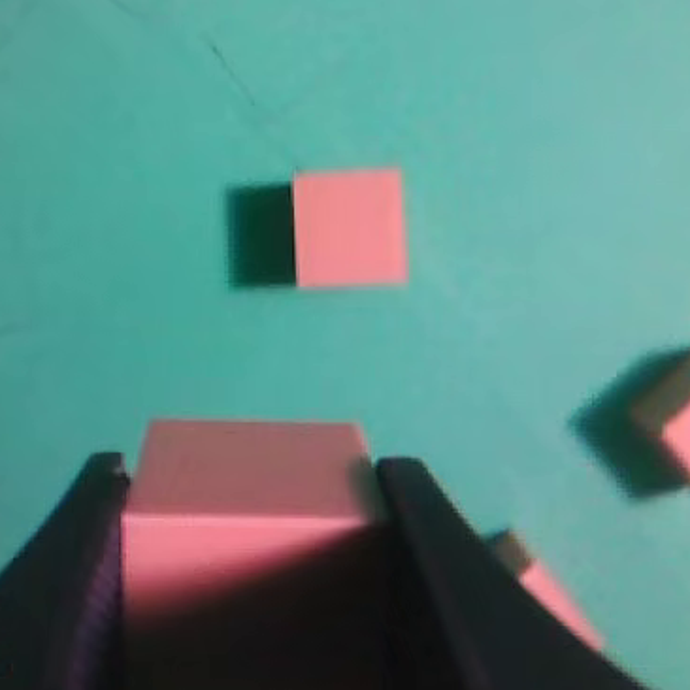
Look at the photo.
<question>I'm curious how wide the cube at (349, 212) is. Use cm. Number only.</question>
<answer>3.0</answer>
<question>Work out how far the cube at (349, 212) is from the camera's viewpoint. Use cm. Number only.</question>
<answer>25.1</answer>
